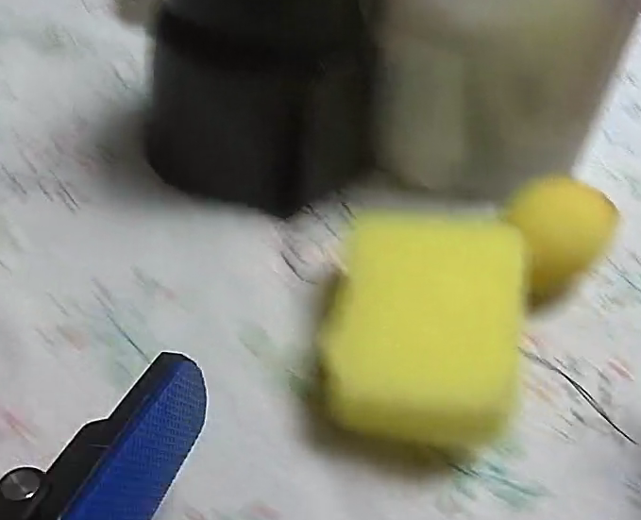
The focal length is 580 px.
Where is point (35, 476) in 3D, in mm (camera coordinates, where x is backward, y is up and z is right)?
(-80, -34, -46)

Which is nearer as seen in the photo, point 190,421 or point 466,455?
point 190,421

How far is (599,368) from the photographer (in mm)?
184

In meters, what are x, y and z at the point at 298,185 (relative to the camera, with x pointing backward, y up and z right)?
(-0.201, 0.026, -0.008)

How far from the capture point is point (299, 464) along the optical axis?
0.502 ft

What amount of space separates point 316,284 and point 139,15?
0.19 m

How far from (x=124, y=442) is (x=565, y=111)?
19.1 cm

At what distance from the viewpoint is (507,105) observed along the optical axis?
0.652 ft

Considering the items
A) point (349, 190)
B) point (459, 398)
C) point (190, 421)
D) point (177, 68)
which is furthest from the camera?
point (349, 190)

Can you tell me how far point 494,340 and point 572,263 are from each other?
0.06m

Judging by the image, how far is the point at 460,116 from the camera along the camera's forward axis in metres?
0.20

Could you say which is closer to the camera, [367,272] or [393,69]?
[367,272]

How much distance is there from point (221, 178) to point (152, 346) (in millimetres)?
66

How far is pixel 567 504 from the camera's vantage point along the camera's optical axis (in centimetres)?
15.0

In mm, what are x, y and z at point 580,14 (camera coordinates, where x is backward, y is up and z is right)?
(-173, 84, 87)

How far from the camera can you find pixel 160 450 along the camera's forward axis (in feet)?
0.34

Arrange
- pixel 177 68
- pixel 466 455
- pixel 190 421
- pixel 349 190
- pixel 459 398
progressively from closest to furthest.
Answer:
pixel 190 421 < pixel 459 398 < pixel 466 455 < pixel 177 68 < pixel 349 190

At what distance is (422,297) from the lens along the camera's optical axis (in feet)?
0.50

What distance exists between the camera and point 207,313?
18.0 cm

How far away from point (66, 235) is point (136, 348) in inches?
2.05

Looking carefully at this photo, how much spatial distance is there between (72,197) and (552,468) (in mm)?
185

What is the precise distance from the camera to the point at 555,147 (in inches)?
8.54

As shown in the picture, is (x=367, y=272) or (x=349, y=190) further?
(x=349, y=190)
